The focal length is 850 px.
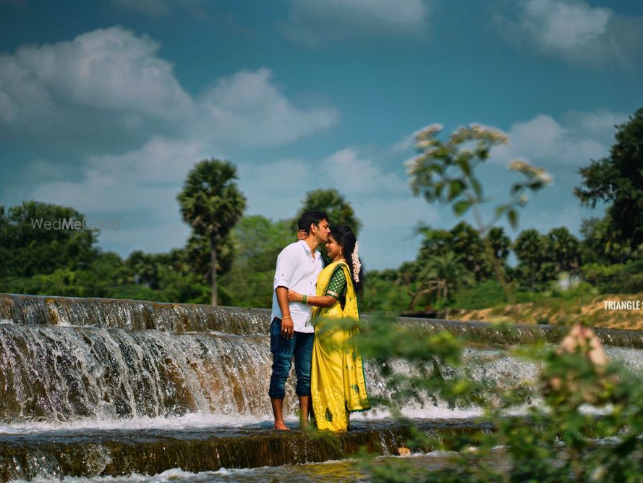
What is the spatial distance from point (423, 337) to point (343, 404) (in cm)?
394

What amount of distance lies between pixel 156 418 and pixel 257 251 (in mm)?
53828

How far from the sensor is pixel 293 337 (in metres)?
6.00

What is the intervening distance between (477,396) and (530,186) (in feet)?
2.14

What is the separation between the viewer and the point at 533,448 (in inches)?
83.9

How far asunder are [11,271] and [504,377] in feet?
183

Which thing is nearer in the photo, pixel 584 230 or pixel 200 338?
pixel 200 338

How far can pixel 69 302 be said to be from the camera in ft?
37.3

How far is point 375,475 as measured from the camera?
232 centimetres

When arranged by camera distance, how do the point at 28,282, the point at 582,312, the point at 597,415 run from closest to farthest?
the point at 597,415, the point at 582,312, the point at 28,282

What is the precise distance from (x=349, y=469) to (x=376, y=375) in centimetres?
523

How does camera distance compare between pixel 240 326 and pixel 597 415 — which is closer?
pixel 597 415

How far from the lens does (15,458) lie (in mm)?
4636

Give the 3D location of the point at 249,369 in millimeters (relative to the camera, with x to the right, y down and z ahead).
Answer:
(-809, 1448, 9623)

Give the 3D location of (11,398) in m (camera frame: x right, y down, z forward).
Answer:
(-2.86, 1.45, 7.89)

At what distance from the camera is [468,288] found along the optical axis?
47.4 m

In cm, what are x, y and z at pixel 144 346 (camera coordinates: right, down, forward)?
(-188, 111, 905)

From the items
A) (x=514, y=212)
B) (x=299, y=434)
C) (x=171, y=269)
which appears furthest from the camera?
(x=171, y=269)

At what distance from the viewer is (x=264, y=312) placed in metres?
13.3

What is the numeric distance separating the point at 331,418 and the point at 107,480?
70.6 inches

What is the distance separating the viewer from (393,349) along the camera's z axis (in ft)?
6.76

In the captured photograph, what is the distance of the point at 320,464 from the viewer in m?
5.58

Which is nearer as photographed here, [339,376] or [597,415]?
[339,376]
